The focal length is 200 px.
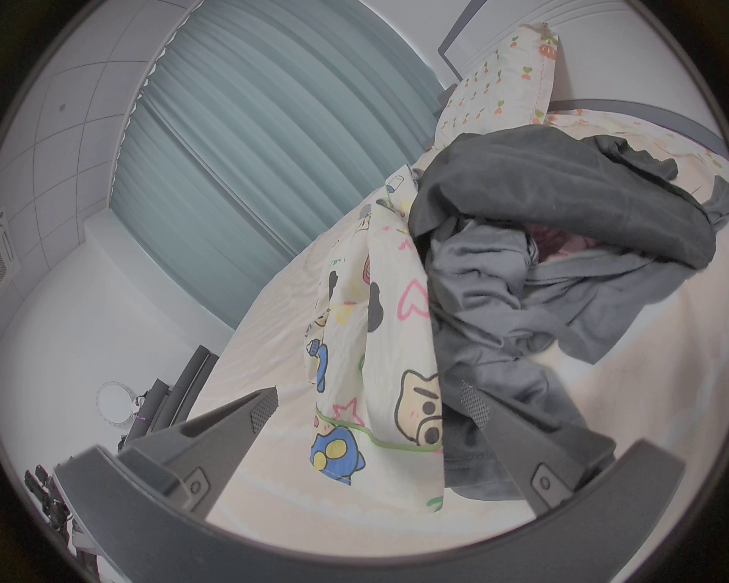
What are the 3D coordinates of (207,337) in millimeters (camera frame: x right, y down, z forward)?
(-2014, 584, 2079)

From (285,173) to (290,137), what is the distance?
26.0 cm

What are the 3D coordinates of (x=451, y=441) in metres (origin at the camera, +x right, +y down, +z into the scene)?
(0.056, 0.095, 0.099)

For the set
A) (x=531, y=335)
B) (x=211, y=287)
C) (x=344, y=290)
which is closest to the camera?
(x=531, y=335)

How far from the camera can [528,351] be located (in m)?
0.10

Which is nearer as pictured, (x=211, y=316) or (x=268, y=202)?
(x=268, y=202)

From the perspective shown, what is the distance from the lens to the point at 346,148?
1.15 meters

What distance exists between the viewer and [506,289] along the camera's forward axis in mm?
101

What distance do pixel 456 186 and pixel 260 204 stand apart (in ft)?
5.51

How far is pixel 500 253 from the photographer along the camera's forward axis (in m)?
0.11

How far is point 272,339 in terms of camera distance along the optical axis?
49.2 cm

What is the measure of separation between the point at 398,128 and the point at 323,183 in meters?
0.66

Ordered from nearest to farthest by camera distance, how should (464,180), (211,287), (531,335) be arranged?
(531,335)
(464,180)
(211,287)

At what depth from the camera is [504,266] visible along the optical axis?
0.10 metres

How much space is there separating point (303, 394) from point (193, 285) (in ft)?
8.81

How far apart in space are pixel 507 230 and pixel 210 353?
9.557 feet

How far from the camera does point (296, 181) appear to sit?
1.29m

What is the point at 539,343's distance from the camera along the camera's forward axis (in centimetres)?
9.2

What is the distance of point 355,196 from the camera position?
4.431 ft

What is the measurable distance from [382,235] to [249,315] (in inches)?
51.97

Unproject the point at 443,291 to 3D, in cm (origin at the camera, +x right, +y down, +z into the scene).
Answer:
(5.1, 0.0, 12.0)

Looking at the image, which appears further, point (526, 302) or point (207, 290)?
point (207, 290)

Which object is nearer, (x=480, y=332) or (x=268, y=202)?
(x=480, y=332)
